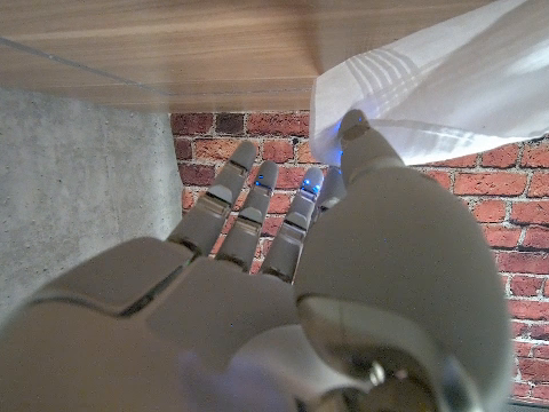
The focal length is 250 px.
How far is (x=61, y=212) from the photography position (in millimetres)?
554

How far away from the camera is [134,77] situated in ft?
1.26

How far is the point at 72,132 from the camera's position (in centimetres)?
57.4

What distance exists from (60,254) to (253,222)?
600 mm

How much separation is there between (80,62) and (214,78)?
15.4cm

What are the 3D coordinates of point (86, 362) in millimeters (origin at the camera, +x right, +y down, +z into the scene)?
(-34, 27, 49)

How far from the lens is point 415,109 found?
0.13 metres

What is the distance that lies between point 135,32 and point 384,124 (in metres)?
0.23

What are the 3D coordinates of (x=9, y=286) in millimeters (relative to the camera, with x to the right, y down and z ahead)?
(-453, 129, 471)

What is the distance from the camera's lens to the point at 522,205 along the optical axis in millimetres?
635

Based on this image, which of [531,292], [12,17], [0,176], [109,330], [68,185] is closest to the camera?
[109,330]

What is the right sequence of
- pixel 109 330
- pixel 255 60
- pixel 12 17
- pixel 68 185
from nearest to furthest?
pixel 109 330 < pixel 12 17 < pixel 255 60 < pixel 68 185

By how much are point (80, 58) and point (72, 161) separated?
34.2 cm

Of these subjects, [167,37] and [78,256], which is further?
[78,256]

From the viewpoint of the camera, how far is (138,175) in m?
0.77

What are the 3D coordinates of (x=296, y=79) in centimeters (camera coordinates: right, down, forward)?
(3.5, -17.2, 38.0)

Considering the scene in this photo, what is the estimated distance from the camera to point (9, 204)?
0.47 metres

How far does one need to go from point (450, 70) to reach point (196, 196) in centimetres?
75.3

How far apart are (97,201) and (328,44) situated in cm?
62.4

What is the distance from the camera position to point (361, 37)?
9.13 inches

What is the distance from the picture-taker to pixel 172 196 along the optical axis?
2.807ft

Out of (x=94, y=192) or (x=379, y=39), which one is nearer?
(x=379, y=39)
